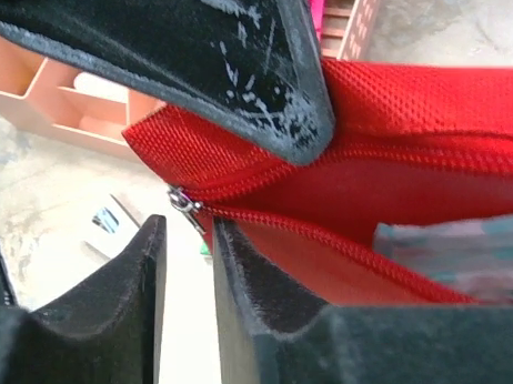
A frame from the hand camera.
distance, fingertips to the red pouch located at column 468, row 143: 8 centimetres
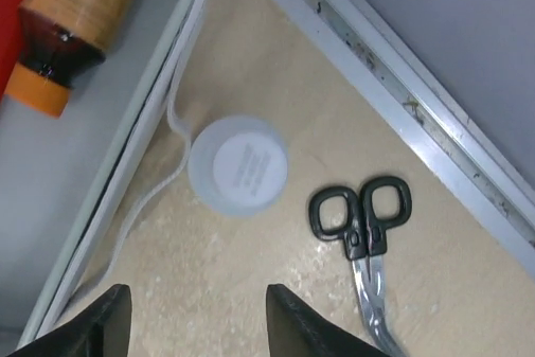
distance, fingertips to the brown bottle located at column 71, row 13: 14 centimetres
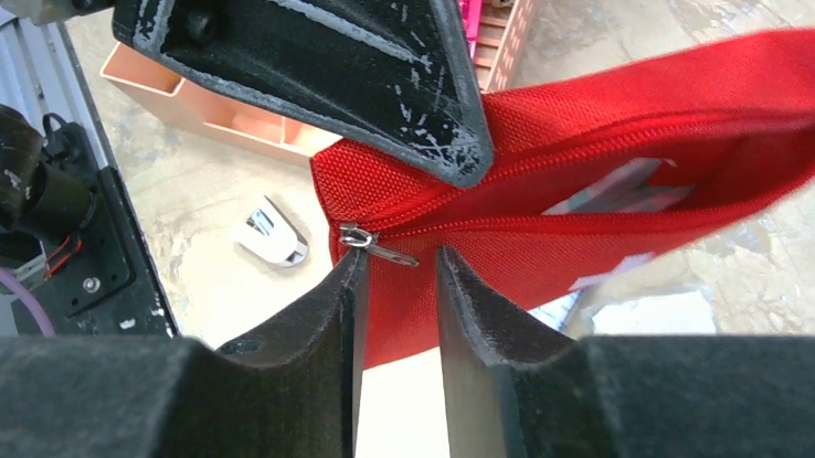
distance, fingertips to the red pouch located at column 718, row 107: 10 centimetres
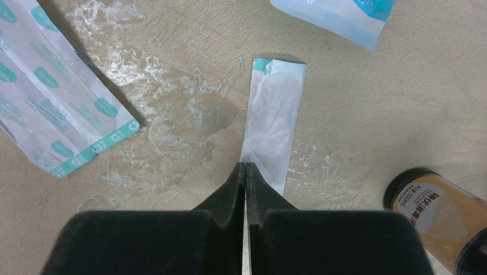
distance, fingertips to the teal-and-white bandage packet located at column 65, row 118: 10 centimetres
